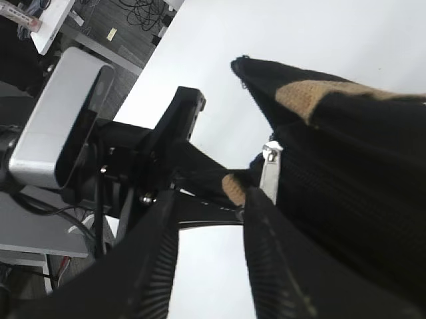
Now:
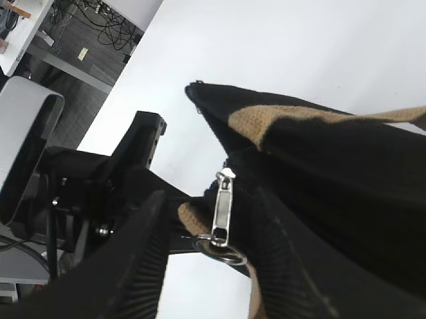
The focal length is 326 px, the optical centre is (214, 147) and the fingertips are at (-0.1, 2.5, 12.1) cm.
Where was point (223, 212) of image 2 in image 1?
[270, 183]
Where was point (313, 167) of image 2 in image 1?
[363, 142]
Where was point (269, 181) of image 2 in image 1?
[317, 154]
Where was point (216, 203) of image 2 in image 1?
[262, 175]
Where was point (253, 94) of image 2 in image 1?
[296, 71]
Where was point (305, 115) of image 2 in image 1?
[356, 91]
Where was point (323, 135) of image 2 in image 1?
[374, 111]
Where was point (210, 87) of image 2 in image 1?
[255, 62]
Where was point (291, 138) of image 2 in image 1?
[341, 113]
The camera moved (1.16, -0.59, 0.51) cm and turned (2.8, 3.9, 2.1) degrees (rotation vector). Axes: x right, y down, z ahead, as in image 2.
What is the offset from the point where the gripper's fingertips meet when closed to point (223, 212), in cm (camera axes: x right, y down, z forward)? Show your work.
Same point in image 1: (270, 183)
Lens distortion: small
Without the rotation = (270, 183) rotated by (-2.8, -3.9, -2.1) degrees = (249, 197)
Parallax in x = 249 − 223 = 26 px
Pixels from centre = 249 − 214 = 35 px
Depth = (focal length × move right − pixels from centre × move ahead) / parallax = (326 × 1.16 − 35 × 0.51) / 26 = (378.16 − 17.85) / 26 = 360.31 / 26 = 13.9 cm
Right of the camera = (x − centre x) × depth / focal length = (223 − 214) × 13.9 / 326 = 0.4 cm
Down from the camera = (y − centre y) × depth / focal length = (212 − 147) × 13.9 / 326 = 2.8 cm
Offset = (right, down, depth) − fingertips = (0.4, 2.8, 13.9) − (-0.1, 2.5, 12.1) = (0.5, 0.3, 1.8) cm
Would the fingertips close on that exact spot? maybe
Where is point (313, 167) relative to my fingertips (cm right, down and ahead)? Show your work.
Same point in image 1: (363, 142)
Lens distortion: small
Without the rotation = (363, 142) rotated by (-2.8, -3.9, -2.1) degrees = (337, 153)
Parallax in x = 337 − 313 = 24 px
Pixels from centre = 337 − 214 = 123 px
Depth = (focal length × move right − pixels from centre × move ahead) / parallax = (326 × 1.16 − 123 × 0.51) / 24 = (378.16 − 62.73) / 24 = 315.43 / 24 = 13.1 cm
Right of the camera = (x − centre x) × depth / focal length = (313 − 214) × 13.1 / 326 = 4.0 cm
Down from the camera = (y − centre y) × depth / focal length = (167 − 147) × 13.1 / 326 = 0.8 cm
Offset = (right, down, depth) − fingertips = (4.0, 0.8, 13.1) − (-0.1, 2.5, 12.1) = (4.1, -1.7, 1.0) cm
Would the fingertips close on that exact spot? no
